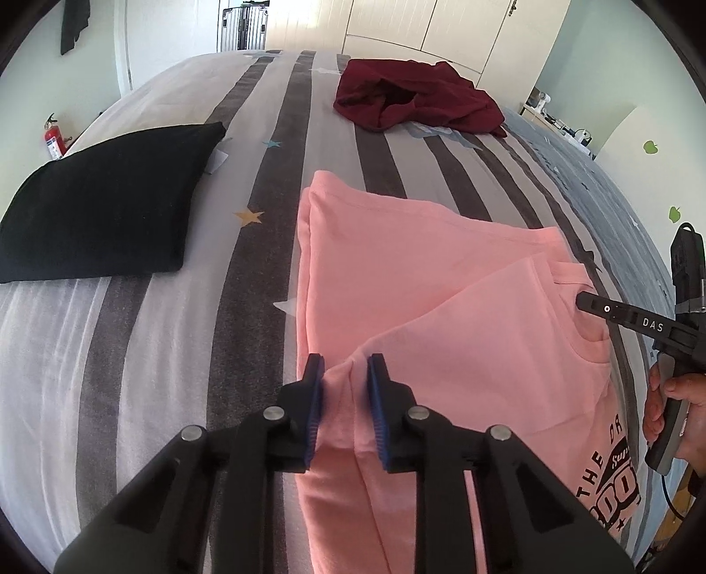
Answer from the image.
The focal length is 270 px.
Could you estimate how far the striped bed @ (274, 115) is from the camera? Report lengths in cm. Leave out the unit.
29.6
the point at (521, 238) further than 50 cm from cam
nope
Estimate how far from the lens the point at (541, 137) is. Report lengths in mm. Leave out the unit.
591
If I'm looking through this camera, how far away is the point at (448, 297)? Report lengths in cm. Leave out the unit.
17.4
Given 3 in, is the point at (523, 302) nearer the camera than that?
nope
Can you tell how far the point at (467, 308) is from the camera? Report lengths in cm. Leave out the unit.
16.4
